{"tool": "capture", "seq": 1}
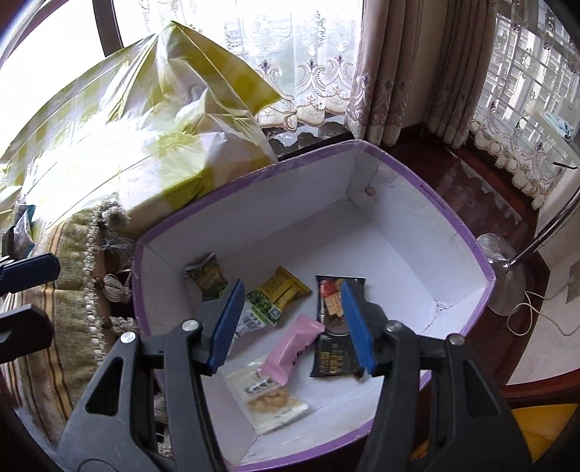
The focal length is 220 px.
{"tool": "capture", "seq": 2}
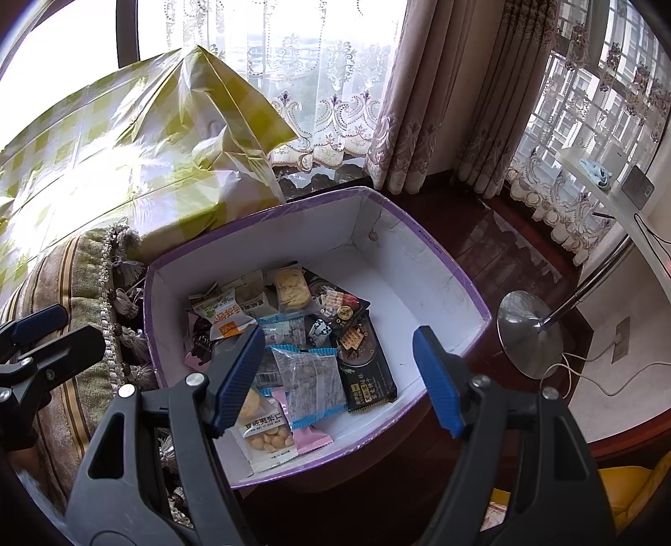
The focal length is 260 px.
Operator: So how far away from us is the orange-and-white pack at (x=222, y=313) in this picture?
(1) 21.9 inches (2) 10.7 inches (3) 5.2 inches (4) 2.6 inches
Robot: (2) 10.7 inches
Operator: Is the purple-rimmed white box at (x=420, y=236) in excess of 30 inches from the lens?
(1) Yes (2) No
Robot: (2) No
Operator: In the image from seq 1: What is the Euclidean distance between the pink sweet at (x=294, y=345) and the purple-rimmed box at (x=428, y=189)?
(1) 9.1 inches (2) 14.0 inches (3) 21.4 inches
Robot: (1) 9.1 inches
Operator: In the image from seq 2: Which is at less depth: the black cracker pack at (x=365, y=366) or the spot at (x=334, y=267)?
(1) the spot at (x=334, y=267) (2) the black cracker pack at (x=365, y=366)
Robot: (2) the black cracker pack at (x=365, y=366)
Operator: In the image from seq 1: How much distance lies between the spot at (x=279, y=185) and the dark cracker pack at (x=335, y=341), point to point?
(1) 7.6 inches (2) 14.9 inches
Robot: (1) 7.6 inches
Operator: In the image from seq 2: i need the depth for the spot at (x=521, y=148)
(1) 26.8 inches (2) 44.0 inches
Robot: (2) 44.0 inches
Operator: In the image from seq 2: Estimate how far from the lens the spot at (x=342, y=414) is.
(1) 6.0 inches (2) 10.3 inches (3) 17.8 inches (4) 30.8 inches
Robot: (2) 10.3 inches
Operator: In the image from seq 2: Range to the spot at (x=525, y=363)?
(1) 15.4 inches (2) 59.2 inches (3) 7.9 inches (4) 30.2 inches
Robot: (4) 30.2 inches
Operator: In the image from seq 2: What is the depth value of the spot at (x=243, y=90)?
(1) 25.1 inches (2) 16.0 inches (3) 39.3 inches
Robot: (2) 16.0 inches
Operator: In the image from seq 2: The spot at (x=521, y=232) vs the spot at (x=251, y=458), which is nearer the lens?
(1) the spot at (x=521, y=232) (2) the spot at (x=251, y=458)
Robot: (2) the spot at (x=251, y=458)
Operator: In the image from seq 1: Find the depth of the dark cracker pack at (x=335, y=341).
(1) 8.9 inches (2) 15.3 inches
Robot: (1) 8.9 inches
